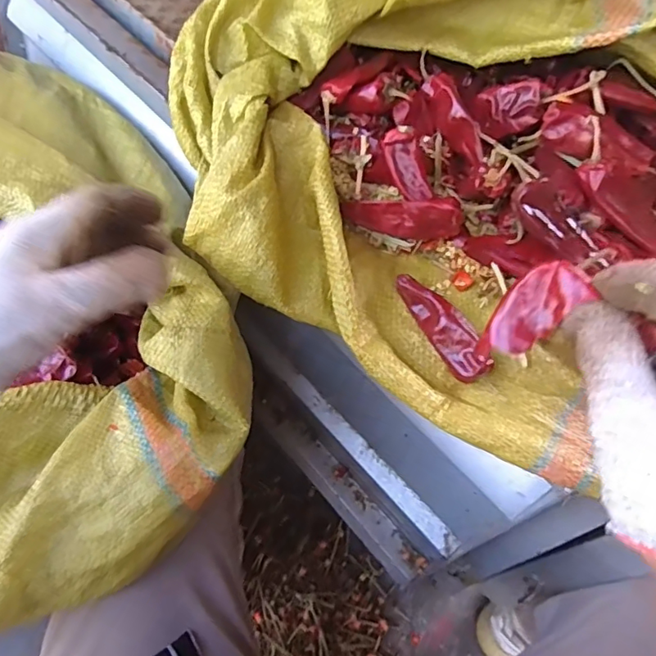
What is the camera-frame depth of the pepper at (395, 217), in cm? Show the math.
Edge pixels: (345, 218), (463, 214)
Real size across the line of sight ≈ 8.9 cm
Size in pixels = √((463 - 345)² + (218 - 214)²) = 118 px
Focal length ≈ 540 px
Distance from the camera = focal length × real size / size in pixels = 540 × 8.9 / 118 = 40.7 cm
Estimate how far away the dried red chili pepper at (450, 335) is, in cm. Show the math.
Edge pixels: (405, 274), (479, 377)
Real size across the line of sight ≈ 8.5 cm
Size in pixels = √((479 - 405)² + (377 - 274)²) = 127 px
Distance from the camera = focal length × real size / size in pixels = 540 × 8.5 / 127 = 36.1 cm
